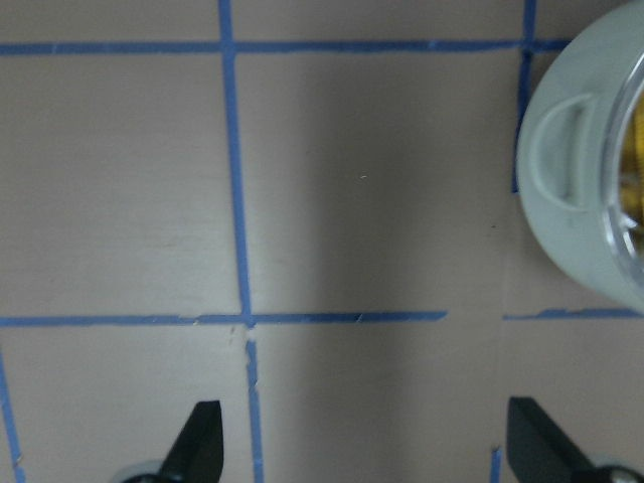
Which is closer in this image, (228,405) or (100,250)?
(100,250)

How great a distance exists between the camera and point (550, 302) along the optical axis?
432mm

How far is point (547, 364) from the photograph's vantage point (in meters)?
0.447

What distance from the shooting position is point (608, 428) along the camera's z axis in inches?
18.27

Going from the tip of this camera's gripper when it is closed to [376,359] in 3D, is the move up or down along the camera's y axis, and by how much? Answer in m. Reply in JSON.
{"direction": "down", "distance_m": 0.053}

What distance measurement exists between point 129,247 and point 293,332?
0.166 meters

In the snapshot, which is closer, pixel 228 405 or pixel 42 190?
pixel 42 190

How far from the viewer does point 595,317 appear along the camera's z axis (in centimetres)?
43.6

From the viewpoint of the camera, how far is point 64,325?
0.430 metres

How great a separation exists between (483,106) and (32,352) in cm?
46.3

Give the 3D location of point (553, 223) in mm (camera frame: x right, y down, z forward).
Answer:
(171, -15, 348)

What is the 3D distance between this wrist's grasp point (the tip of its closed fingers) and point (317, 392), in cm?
30.3

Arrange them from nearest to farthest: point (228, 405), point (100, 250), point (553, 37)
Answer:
1. point (553, 37)
2. point (100, 250)
3. point (228, 405)

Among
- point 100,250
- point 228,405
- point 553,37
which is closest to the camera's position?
point 553,37

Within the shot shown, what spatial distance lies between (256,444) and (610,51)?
17.23 inches

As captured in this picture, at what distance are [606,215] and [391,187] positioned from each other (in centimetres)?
16.8

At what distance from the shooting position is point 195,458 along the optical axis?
0.118 m

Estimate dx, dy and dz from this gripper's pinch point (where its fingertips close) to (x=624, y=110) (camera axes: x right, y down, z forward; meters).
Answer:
(0.161, -0.135, 0.109)

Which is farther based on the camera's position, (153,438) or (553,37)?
(153,438)

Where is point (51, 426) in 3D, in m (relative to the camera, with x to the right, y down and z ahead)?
(-0.266, 0.179, 0.454)

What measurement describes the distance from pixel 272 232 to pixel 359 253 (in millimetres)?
80

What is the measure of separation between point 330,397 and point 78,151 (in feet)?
1.041

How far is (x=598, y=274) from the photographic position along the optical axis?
12.44 inches

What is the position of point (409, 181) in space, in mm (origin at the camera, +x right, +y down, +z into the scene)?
(73, -54, 405)

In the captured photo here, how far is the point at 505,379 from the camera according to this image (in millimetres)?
450

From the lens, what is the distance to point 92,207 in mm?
406

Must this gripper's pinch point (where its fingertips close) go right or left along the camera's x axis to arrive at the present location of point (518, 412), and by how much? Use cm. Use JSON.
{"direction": "right", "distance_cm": 4.4}
